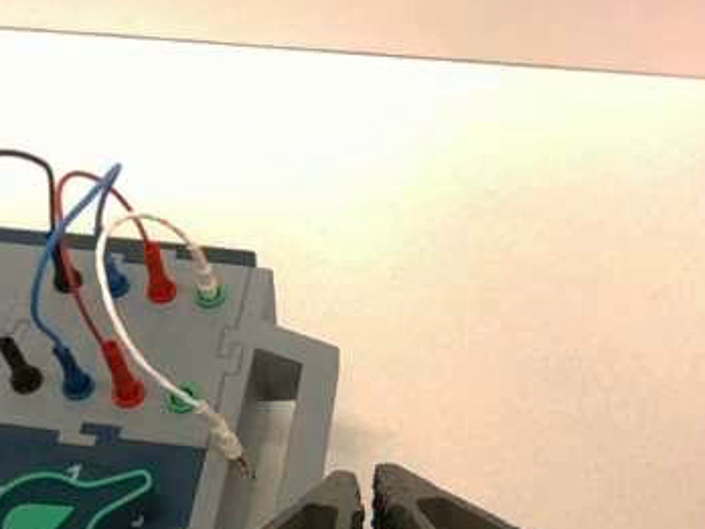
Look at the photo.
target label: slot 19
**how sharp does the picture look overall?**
a bit soft and grainy

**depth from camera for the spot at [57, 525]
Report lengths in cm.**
28.9 centimeters

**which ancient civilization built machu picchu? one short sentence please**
machu picchu was built by the inca.

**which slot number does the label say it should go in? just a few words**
slot 19

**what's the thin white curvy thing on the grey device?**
a cable with a plug

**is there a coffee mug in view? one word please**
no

